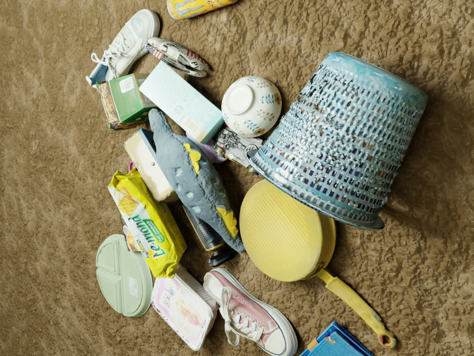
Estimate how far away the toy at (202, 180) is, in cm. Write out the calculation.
Endpoints: (151, 109), (239, 252)
Physical span: about 33.5 cm
Span in pixels = sqrt((239 - 151)^2 + (252 - 109)^2) = 168 px
Focal length: about 460 px
Distance from the camera = focal length * physical span / span in pixels = 460 * 33.5 / 168 = 91.7 cm
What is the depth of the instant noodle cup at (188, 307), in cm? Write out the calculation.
Endpoints: (156, 278), (207, 333)
Physical span: about 17.2 cm
Span in pixels = sqrt((207 - 156)^2 + (333 - 278)^2) = 75 px
Distance from the camera = focal length * physical span / span in pixels = 460 * 17.2 / 75 = 105.5 cm
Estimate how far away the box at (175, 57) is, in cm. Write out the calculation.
Endpoints: (147, 39), (210, 71)
Physical span: about 14.6 cm
Span in pixels = sqrt((210 - 147)^2 + (71 - 39)^2) = 71 px
Distance from the camera = focal length * physical span / span in pixels = 460 * 14.6 / 71 = 94.6 cm
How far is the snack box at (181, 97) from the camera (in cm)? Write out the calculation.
Endpoints: (149, 74), (216, 133)
Physical span: about 17.7 cm
Span in pixels = sqrt((216 - 149)^2 + (133 - 74)^2) = 89 px
Distance from the camera = focal length * physical span / span in pixels = 460 * 17.7 / 89 = 91.5 cm
